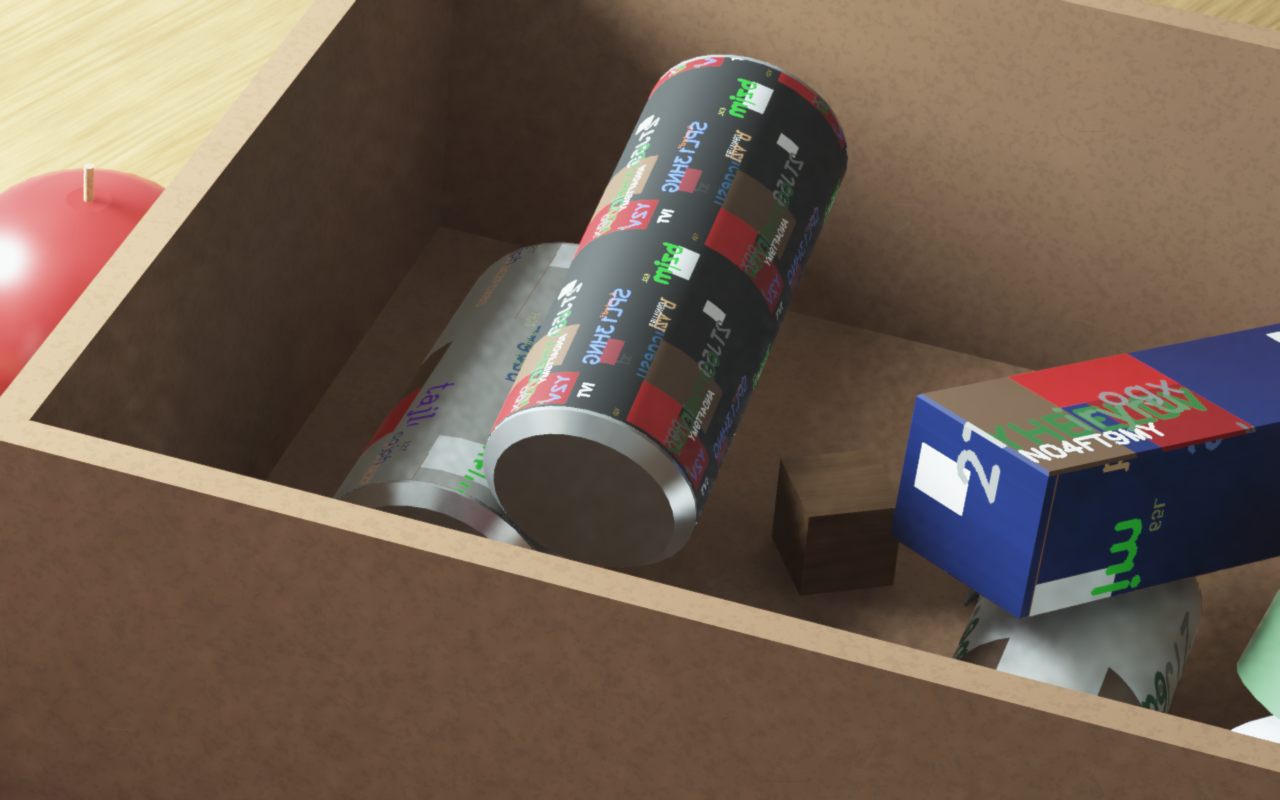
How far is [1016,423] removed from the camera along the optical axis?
3.492ft

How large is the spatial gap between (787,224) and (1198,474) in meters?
0.119

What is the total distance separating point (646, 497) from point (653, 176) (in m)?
0.090

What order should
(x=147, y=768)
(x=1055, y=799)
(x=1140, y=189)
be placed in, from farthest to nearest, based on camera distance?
(x=1140, y=189), (x=147, y=768), (x=1055, y=799)

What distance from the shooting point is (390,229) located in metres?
1.253

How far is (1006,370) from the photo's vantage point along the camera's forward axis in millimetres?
1262

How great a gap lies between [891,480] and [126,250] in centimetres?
24.5

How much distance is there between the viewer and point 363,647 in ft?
3.294

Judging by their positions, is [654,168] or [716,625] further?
[654,168]

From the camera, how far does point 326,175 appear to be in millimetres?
1183

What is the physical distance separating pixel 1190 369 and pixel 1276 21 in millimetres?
351

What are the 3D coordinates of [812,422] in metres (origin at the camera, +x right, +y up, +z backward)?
(0.047, -0.006, -1.235)

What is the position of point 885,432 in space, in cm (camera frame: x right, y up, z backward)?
(6.7, -0.9, -123.4)

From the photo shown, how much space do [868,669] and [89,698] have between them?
7.49 inches

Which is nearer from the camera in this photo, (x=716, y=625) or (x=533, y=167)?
(x=716, y=625)

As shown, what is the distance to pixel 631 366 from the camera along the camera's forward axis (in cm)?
106.2

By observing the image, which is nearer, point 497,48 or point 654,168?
point 654,168

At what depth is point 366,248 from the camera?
1.235 metres

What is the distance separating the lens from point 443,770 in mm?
1016

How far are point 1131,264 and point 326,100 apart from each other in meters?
0.228

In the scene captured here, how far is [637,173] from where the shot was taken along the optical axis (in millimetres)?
1112

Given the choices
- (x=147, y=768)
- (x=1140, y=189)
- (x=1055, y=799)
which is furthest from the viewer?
(x=1140, y=189)

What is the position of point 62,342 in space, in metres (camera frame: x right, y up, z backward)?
(-0.132, 0.013, -1.037)
